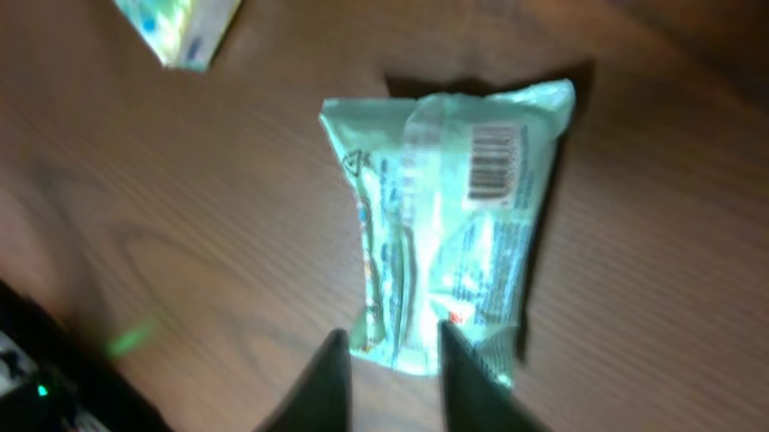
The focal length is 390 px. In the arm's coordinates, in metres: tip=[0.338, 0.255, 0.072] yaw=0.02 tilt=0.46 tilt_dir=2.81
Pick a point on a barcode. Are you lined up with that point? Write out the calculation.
Barcode: at (495, 137)
Spot straight below the gripper: (435, 285)
Error right in the picture ≈ 0.015 m
Error up in the picture ≈ 0.050 m
Picture right, in the arm's axes = (cos(yaw), sin(yaw)) = (cos(0.02), sin(0.02)) = (1.000, 0.020)
Picture up, in the arm's axes = (-sin(yaw), cos(yaw)) = (-0.020, 1.000)
Move = error right × picture right + error up × picture up = 0.015 × (1.000, 0.020) + 0.050 × (-0.020, 1.000) = (0.014, 0.050) m
Target = tip + move = (0.338, 0.255) + (0.014, 0.050) = (0.352, 0.305) m
Length of the move = √(0.014² + 0.050²) = 0.052 m
Lined up (within 0.02 m)? 0.052 ≥ 0.02, so no
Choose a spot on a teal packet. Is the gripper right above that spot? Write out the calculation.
Teal packet: at (447, 155)
Spot straight below the gripper: (435, 285)
Error right in the picture ≈ 0.002 m
Error up in the picture ≈ 0.044 m
Picture right, in the arm's axes = (cos(yaw), sin(yaw)) = (cos(0.02), sin(0.02)) = (1.000, 0.020)
Picture up, in the arm's axes = (-sin(yaw), cos(yaw)) = (-0.020, 1.000)
Move = error right × picture right + error up × picture up = 0.002 × (1.000, 0.020) + 0.044 × (-0.020, 1.000) = (0.001, 0.044) m
Target = tip + move = (0.338, 0.255) + (0.001, 0.044) = (0.339, 0.299) m
Length of the move = √(0.001² + 0.044²) = 0.044 m
Lined up (within 0.02 m)? 0.044 ≥ 0.02, so no
